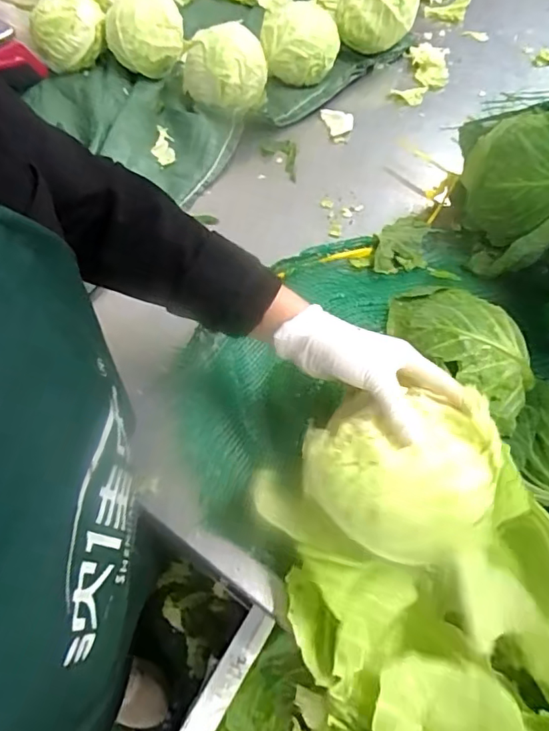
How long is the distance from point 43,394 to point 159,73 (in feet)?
2.316

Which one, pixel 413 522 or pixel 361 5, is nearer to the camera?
pixel 413 522

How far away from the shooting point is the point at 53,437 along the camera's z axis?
0.256 meters

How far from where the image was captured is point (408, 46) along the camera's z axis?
2.733 feet

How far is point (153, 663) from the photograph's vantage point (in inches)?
46.23

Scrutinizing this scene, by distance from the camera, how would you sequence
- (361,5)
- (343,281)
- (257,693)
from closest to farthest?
(343,281)
(257,693)
(361,5)

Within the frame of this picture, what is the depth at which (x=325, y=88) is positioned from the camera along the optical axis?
783 millimetres

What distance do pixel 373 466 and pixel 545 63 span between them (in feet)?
2.665

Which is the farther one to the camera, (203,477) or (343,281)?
(343,281)

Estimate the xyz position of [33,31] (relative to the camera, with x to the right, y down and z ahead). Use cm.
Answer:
(-36.4, -50.5, 71.6)

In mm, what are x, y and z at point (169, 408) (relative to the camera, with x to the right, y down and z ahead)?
(-109, 41, 555)

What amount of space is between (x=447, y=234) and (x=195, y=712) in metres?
0.603

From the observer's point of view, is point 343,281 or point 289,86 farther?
point 289,86

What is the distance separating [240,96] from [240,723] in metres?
0.764

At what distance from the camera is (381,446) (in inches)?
15.60

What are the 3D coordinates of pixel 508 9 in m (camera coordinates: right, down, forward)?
(0.420, -0.637, 0.897)

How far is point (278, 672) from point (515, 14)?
42.62 inches

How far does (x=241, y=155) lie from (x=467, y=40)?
48.3 cm

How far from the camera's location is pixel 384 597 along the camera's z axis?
1.481ft

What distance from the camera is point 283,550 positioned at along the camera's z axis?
499mm

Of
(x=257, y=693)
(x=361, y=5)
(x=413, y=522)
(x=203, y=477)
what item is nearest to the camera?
(x=413, y=522)

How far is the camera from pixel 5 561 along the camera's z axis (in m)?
0.223

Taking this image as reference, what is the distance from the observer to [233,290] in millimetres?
417
